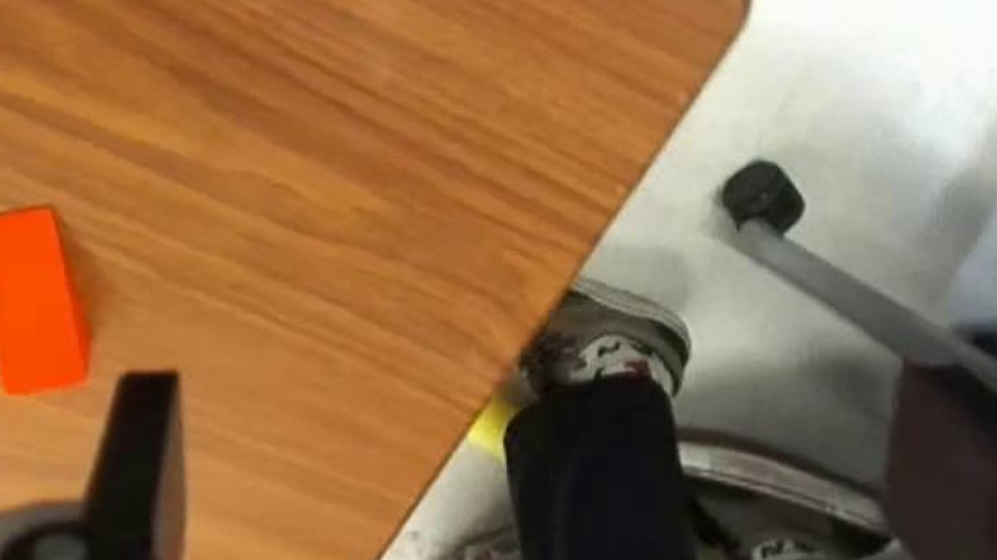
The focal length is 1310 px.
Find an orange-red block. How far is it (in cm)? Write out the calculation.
Position in the image: (31, 305)
Endpoints: (11, 212), (51, 390)
Apparent size = √((51 - 11)² + (390 - 212)²) = 182 px
True size ≈ 6.8 cm
Depth = focal length · true size / apparent size = 1310 · 6.8 / 182 = 48.9 cm
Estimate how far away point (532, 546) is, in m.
1.146
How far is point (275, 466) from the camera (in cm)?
51.9
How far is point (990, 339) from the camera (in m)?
1.344
